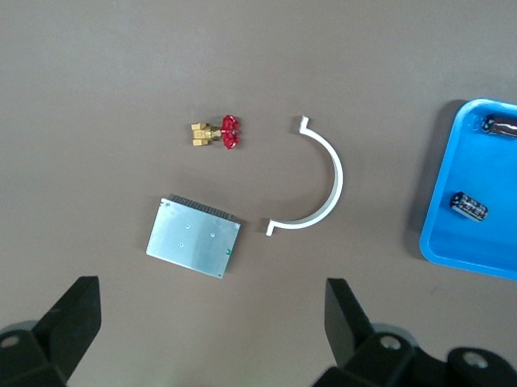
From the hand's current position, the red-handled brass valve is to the left.
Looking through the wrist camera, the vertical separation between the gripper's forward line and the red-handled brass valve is 5.7cm up.
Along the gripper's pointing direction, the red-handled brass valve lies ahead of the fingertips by 43.6cm.
